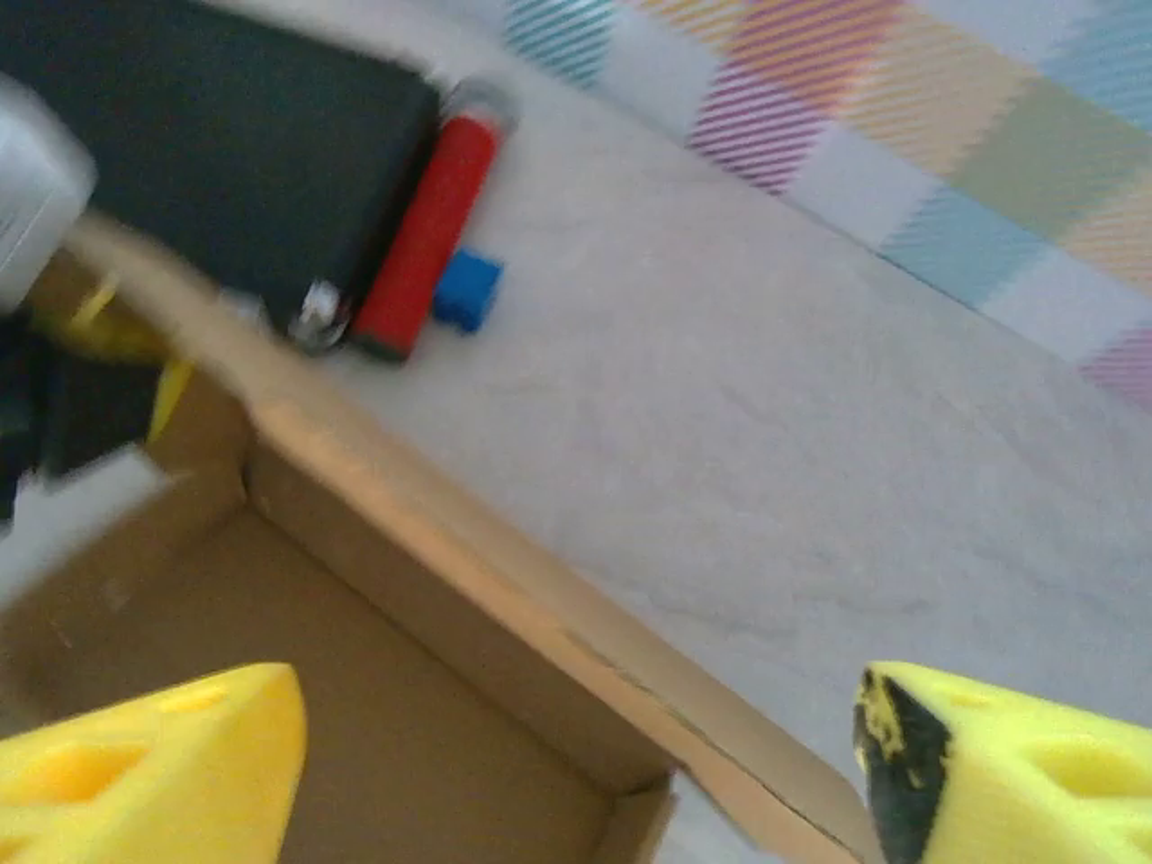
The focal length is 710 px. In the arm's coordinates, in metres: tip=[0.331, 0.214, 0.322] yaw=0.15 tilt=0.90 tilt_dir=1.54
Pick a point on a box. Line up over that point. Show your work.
Box: pixel (501, 719)
Where the gripper would land: (448, 740)
Offset right in the image ≈ 0.027 m
Offset up in the image ≈ 0.010 m
Image right, in the arm's axes = (cos(yaw), sin(yaw)) = (cos(0.15), sin(0.15)) = (0.989, 0.149)
Image up, in the arm's axes = (-sin(yaw), cos(yaw)) = (-0.149, 0.989)
Move = offset right × image right + offset up × image up = 0.027 × (0.989, 0.149) + 0.010 × (-0.149, 0.989) = (0.025, 0.014) m
Goal = tip + move = (0.331, 0.214) + (0.025, 0.014) = (0.356, 0.228) m
Distance to move = √(0.025² + 0.014²) = 0.029 m
Already lined up (within 0.02 m)? 0.029 ≥ 0.02, so no
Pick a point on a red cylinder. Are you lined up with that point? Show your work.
Red cylinder: pixel (386, 328)
Where the gripper would land: (448, 740)
Offset right in the image ≈ -0.052 m
Offset up in the image ≈ 0.224 m
Image right, in the arm's axes = (cos(yaw), sin(yaw)) = (cos(0.15), sin(0.15)) = (0.989, 0.149)
Image up, in the arm's axes = (-sin(yaw), cos(yaw)) = (-0.149, 0.989)
Move = offset right × image right + offset up × image up = -0.052 × (0.989, 0.149) + 0.224 × (-0.149, 0.989) = (-0.085, 0.214) m
Goal = tip + move = (0.331, 0.214) + (-0.085, 0.214) = (0.246, 0.428) m
Distance to move = √((-0.085)² + 0.214²) = 0.230 m
Lined up (within 0.02 m)? 0.230 ≥ 0.02, so no
